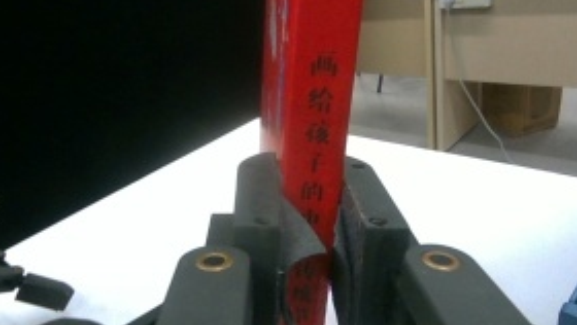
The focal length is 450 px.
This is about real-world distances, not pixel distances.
How far are the spot at pixel (404, 46) and the spot at pixel (573, 66) from each other?
About 56.1 cm.
What depth does the camera see the spot at pixel (151, 291) at?
I'd say 38.1 cm.
The spot at pixel (221, 147): more than 40 cm from the lens or not? Return a boolean.
true
Which one is closer up, the spot at pixel (64, 25) or the spot at pixel (573, 66)?
The spot at pixel (64, 25), by the look of it.
How far is the spot at pixel (64, 25) away from the spot at pixel (252, 1)?
Close to 66.4 cm.
